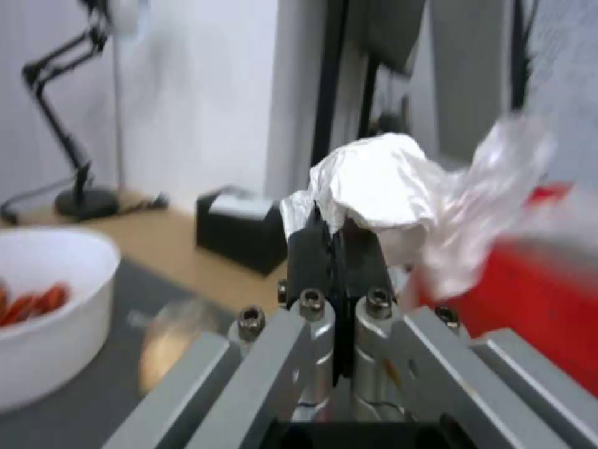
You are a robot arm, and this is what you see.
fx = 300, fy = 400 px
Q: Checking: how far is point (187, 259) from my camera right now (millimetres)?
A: 694 millimetres, roughly.
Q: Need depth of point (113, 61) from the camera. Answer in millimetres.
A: Roughly 895 millimetres from the viewpoint.
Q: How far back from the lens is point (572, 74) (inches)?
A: About 76.9 inches from the camera.
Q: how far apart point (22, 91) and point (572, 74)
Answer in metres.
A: 2.863 metres or so.
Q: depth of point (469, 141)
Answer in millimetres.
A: 1534 millimetres or so.
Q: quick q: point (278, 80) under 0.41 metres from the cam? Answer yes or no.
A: No
